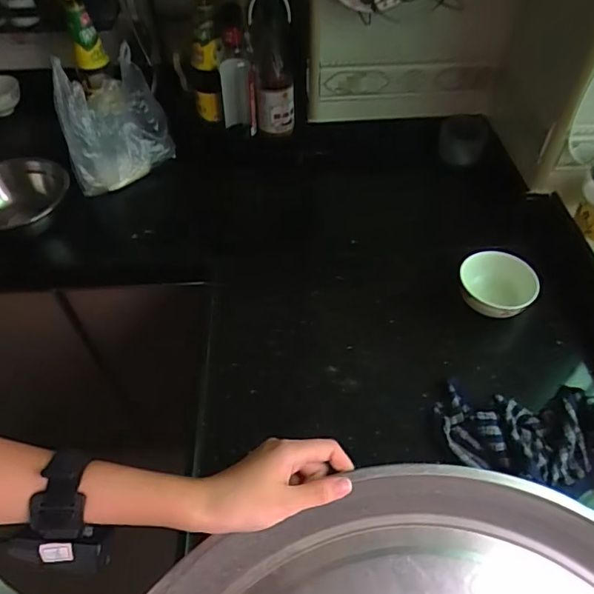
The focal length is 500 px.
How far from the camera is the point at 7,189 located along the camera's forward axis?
2.936 feet

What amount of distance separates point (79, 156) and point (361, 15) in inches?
21.08

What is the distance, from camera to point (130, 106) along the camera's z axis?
92.8 cm

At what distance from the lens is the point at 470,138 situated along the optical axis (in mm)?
934

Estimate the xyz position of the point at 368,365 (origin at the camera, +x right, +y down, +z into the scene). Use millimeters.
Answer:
(98, 94, 684)

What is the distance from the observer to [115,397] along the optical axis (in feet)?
3.609

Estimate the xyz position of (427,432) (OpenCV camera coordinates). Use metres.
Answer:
(0.161, 0.166, 0.612)

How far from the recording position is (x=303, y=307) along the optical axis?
750 millimetres

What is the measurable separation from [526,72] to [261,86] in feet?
1.526

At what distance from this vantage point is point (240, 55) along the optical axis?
899mm

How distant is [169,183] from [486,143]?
0.620 meters

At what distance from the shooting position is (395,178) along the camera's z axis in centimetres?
102.3

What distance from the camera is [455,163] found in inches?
37.72

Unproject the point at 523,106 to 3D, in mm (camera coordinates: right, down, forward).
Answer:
(403, -340, 887)

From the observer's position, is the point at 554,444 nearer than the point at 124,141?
Yes

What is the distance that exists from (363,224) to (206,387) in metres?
0.648

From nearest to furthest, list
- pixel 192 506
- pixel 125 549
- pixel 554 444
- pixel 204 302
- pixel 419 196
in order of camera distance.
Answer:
pixel 192 506, pixel 554 444, pixel 125 549, pixel 204 302, pixel 419 196

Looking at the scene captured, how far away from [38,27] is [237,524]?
1110 millimetres

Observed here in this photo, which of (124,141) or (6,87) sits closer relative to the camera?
(124,141)

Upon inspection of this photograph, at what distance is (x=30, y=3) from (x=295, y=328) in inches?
33.43

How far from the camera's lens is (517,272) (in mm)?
722

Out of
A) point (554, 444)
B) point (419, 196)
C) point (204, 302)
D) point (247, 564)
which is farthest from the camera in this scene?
point (419, 196)

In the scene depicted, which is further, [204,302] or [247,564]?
[204,302]
